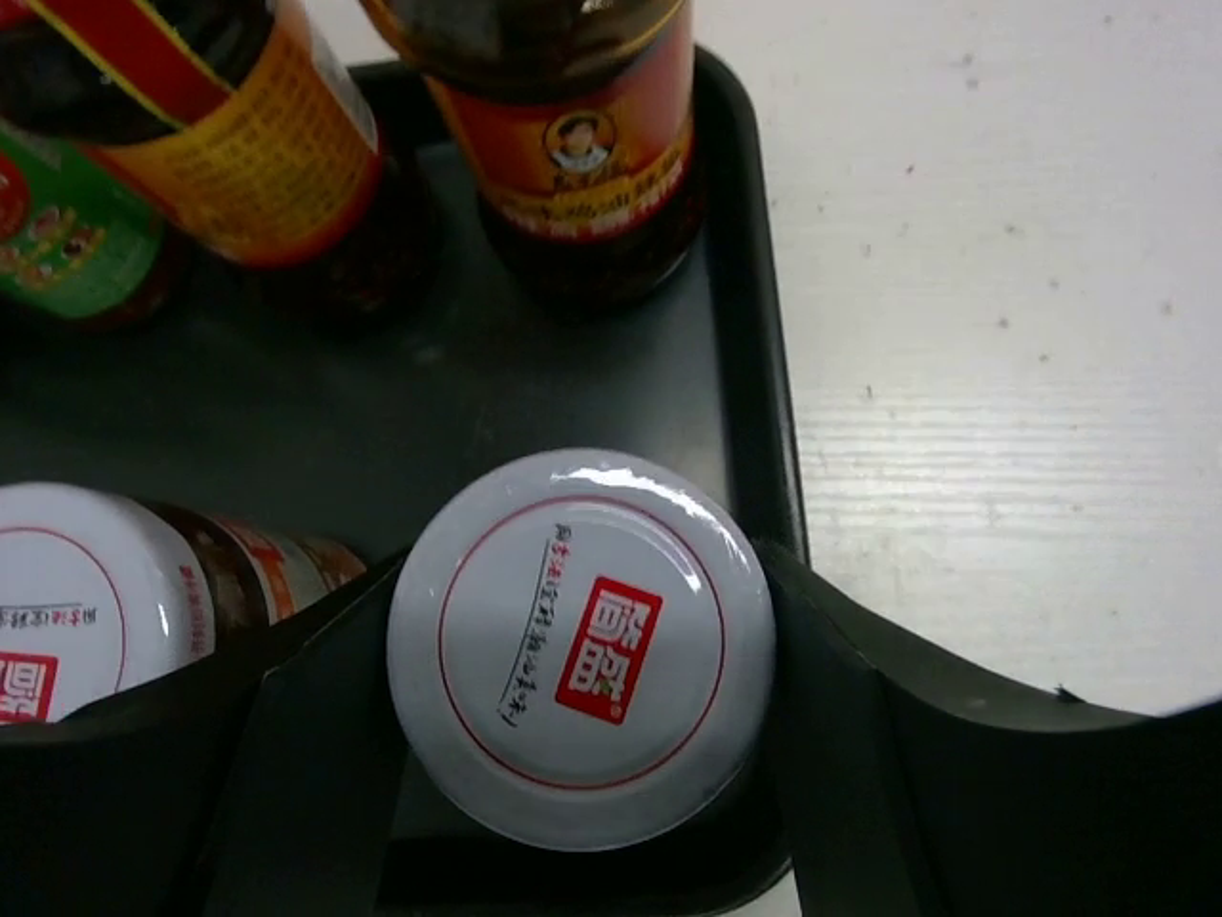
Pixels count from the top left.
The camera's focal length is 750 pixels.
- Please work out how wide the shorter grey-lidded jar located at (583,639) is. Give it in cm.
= 5.7
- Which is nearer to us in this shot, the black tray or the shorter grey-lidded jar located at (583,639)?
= shorter grey-lidded jar
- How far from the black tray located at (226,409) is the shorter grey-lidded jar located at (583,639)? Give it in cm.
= 17.8
